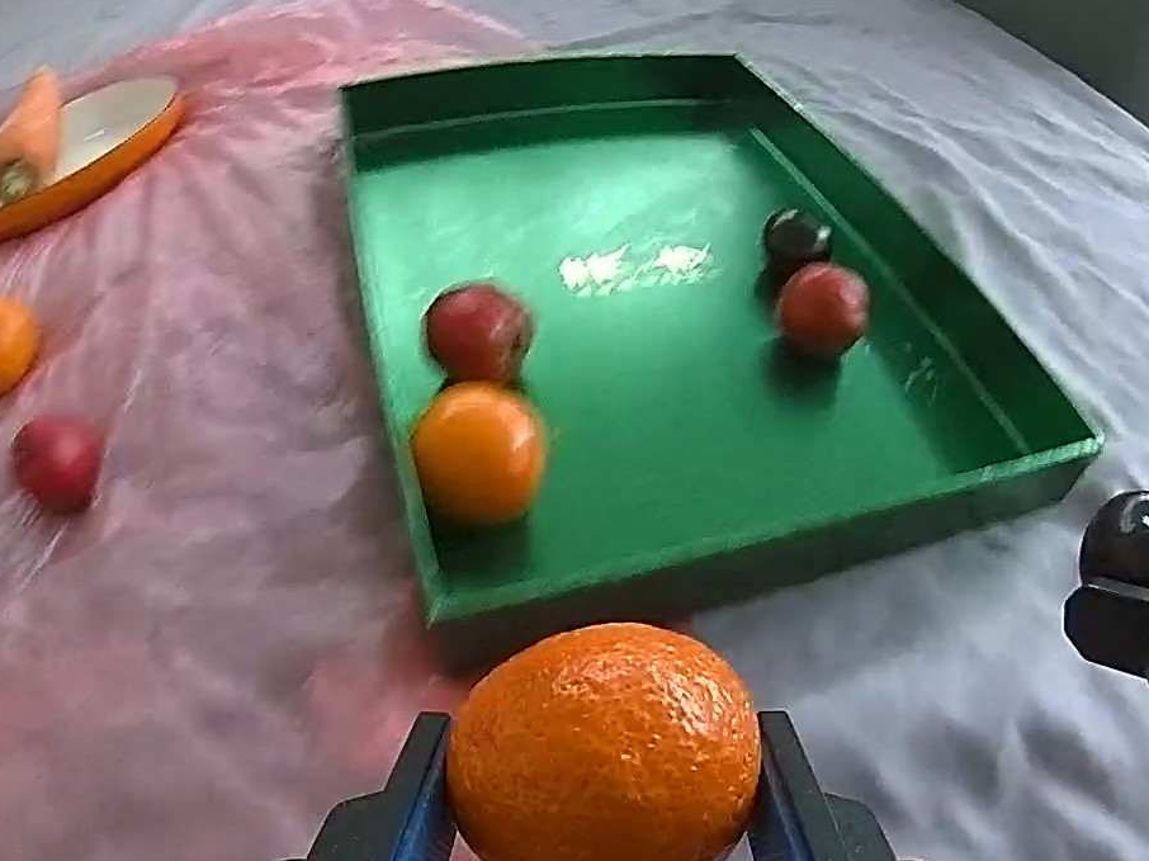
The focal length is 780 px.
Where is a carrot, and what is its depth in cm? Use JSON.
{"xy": [23, 148], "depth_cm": 31.0}
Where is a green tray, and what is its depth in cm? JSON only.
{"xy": [714, 469], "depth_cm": 23.9}
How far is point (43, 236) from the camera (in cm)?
31.4
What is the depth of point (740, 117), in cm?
38.0
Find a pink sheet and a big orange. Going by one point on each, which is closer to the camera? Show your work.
Pink sheet: at (116, 709), depth ≈ 17.8 cm
Big orange: at (601, 766), depth ≈ 9.1 cm
Depths: 9.1 < 17.8
Closer: big orange
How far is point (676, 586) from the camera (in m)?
0.19
